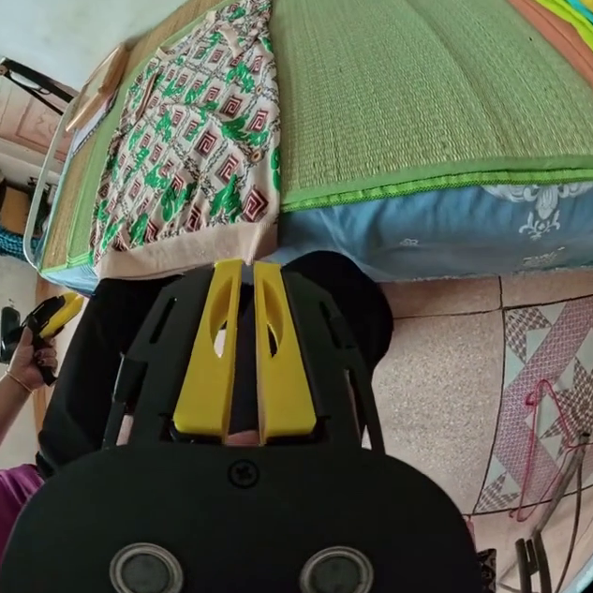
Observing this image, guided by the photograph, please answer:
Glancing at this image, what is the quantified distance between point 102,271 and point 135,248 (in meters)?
0.103

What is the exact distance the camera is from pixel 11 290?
1758mm

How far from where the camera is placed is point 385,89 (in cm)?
24.3

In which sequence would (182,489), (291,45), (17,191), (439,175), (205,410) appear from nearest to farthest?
(182,489) → (205,410) → (439,175) → (291,45) → (17,191)

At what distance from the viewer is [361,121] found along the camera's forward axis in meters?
0.254

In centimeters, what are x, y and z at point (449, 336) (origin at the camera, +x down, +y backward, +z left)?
(11.6, -67.1, -42.5)

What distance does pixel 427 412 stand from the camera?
0.673m

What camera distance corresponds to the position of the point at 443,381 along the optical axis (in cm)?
66.5

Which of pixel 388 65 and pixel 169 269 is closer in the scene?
pixel 388 65

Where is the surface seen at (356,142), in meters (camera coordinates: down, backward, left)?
(-0.163, -0.253, -0.071)

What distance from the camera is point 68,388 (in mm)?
292

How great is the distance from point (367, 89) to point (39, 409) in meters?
3.729

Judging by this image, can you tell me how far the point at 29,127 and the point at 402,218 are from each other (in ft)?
7.792

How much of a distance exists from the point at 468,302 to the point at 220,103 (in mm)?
752

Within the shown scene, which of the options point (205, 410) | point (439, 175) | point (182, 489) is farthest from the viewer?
point (439, 175)

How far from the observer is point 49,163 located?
0.736 m

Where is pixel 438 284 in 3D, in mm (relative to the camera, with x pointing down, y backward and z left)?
(-26, -689, -401)

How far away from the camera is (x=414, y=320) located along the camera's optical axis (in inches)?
28.15

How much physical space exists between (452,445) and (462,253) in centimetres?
61.8

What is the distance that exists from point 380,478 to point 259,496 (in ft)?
0.087

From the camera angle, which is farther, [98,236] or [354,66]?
[98,236]

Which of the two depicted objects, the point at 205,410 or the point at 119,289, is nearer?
the point at 205,410

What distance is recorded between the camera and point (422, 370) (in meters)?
0.694
